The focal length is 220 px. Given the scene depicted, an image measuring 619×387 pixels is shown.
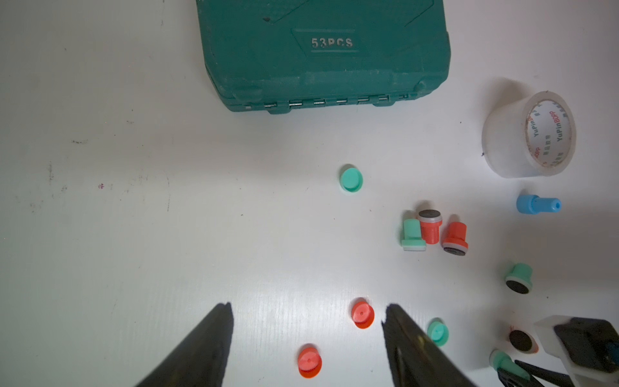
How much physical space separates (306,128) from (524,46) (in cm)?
36.1

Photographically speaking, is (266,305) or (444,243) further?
(444,243)

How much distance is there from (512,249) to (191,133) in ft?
1.452

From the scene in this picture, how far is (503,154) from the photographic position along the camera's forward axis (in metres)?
0.282

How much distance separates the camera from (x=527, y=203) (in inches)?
11.88

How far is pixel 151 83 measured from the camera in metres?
0.211

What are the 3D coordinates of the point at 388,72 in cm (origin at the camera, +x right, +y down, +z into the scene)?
(7.6, -10.9, 20.8)

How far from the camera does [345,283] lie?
25.2 cm

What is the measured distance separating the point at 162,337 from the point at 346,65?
0.979 feet

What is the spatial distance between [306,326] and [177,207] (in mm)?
180

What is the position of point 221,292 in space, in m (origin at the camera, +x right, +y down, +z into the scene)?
(-0.090, 0.096, 0.221)

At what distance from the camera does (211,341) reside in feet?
0.249

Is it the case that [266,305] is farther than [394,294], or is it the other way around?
[394,294]

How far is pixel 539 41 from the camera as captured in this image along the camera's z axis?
330mm

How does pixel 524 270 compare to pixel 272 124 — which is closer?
pixel 272 124

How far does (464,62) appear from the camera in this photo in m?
0.297

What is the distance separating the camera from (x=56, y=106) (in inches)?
7.62

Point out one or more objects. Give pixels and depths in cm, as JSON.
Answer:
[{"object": "red cap", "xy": [362, 314], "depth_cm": 25.3}]
